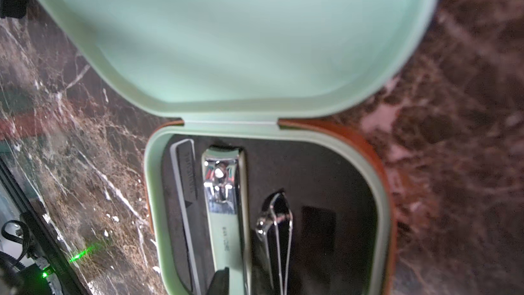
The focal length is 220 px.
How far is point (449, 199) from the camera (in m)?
0.067
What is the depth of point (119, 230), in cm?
18.7
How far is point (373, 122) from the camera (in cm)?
7.3
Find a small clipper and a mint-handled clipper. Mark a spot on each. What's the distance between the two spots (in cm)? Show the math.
Small clipper: at (274, 223), depth ≈ 8.8 cm
Mint-handled clipper: at (223, 161), depth ≈ 8.8 cm
Difference across the image ≈ 3.1 cm
Depth difference = 8.8 - 8.8 = 0.0 cm
Total distance = sqrt(difference across the image^2 + depth difference^2) = sqrt(3.1^2 + 0.0^2) = 3.1 cm
